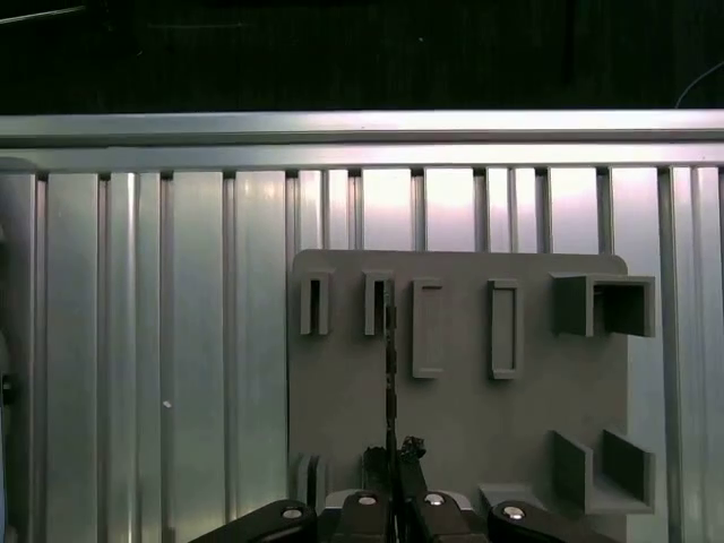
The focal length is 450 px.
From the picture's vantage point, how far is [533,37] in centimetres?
111.9

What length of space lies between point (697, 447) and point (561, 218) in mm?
169

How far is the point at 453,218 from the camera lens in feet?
0.924

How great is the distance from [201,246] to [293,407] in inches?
4.52

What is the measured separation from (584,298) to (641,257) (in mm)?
78

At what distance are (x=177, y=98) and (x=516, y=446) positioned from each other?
44.83 inches

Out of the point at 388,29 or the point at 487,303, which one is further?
the point at 388,29

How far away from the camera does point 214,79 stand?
3.627 feet

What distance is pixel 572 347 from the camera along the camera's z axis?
0.274 metres

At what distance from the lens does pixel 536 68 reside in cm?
111.6

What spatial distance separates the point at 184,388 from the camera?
0.277 meters

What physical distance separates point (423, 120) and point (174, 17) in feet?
3.645

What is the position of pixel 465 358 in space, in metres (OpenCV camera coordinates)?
(0.064, 0.049, 0.273)

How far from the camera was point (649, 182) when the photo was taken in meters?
0.284

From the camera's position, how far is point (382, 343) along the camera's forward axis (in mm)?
273

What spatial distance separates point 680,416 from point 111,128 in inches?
15.86

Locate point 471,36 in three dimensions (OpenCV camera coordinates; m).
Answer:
(0.278, -0.605, 1.117)

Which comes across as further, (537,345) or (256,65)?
(256,65)

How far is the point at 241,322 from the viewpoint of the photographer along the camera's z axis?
0.911 feet

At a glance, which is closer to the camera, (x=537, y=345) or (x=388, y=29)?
(x=537, y=345)

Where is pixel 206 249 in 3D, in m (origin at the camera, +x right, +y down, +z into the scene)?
(-0.096, -0.018, 0.279)
